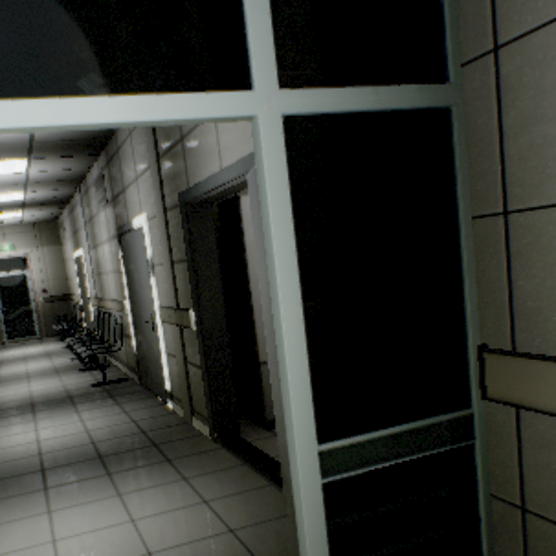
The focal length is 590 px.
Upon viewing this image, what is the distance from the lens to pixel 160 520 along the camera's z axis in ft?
11.7

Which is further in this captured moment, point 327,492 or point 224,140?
point 224,140

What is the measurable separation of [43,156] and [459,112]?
7106 millimetres

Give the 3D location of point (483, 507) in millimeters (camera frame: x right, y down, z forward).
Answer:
(718, 823, 2115)

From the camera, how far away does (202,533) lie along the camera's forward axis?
3.33m

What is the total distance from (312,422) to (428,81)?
1.16m

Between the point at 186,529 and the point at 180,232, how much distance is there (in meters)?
2.70

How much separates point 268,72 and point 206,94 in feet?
0.68

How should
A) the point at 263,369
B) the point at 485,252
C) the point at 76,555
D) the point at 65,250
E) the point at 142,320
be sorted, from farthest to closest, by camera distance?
the point at 65,250, the point at 142,320, the point at 263,369, the point at 76,555, the point at 485,252

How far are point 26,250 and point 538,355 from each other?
645 inches

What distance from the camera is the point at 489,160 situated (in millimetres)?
2000

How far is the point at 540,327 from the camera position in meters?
1.88

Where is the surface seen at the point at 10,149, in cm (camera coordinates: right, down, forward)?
(-340, -160, 724)

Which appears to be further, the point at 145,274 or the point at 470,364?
the point at 145,274

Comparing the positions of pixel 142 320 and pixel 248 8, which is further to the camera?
pixel 142 320

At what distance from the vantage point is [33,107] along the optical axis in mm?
1496

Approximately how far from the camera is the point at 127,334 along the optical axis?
8528 mm

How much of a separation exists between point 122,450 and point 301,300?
12.6ft

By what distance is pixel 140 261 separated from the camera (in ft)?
22.4

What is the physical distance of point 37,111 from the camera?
4.92 ft

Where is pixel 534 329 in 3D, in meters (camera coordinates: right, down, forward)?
(0.77, 0.17, 1.90)

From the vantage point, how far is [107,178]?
324 inches

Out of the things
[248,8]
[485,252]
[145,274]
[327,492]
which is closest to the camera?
[248,8]
